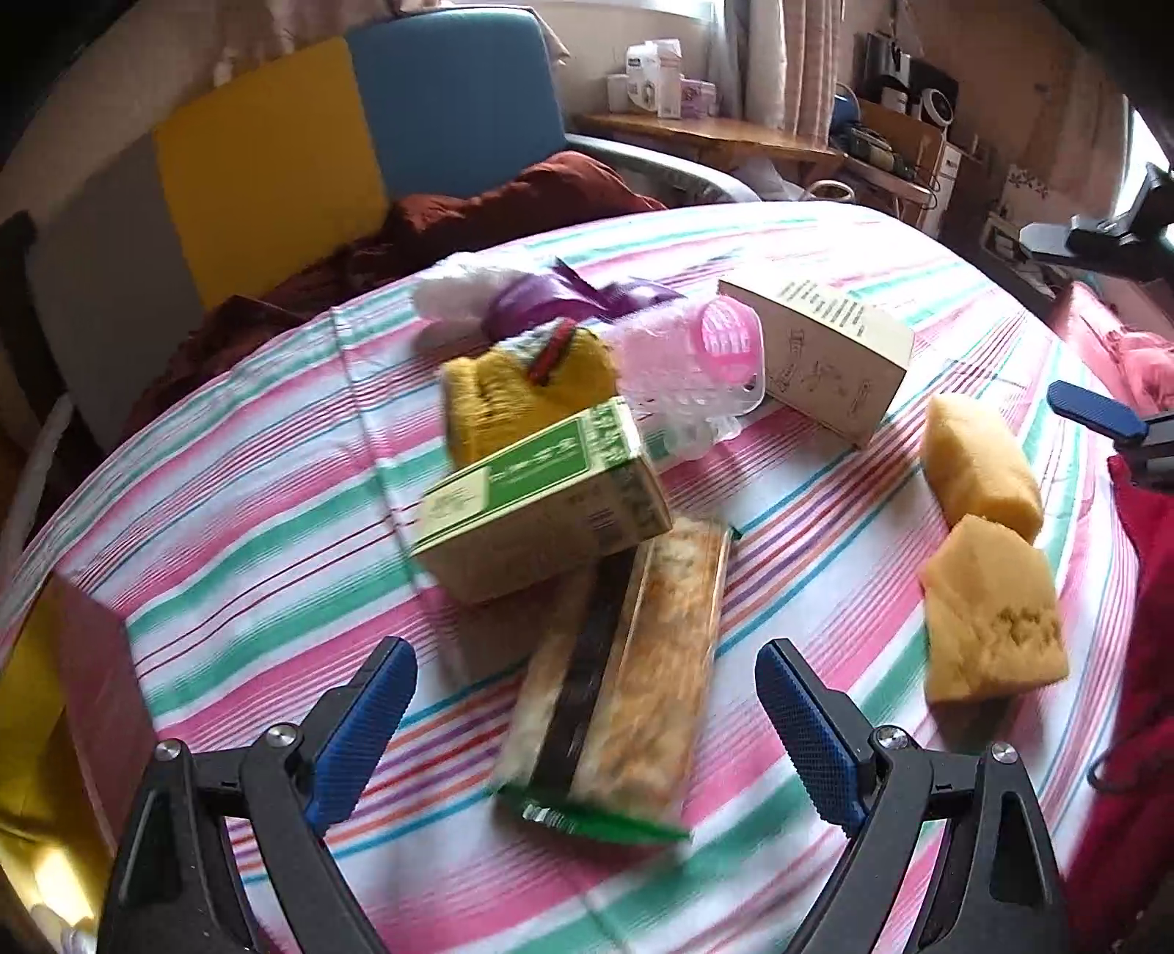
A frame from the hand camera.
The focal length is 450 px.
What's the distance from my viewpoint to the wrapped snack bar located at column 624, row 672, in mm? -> 115
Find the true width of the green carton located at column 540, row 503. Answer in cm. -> 4.0
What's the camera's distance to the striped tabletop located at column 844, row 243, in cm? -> 35.0
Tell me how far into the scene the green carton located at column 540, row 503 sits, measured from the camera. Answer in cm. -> 11.5
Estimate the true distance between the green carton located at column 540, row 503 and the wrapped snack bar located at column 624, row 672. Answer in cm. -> 5.0
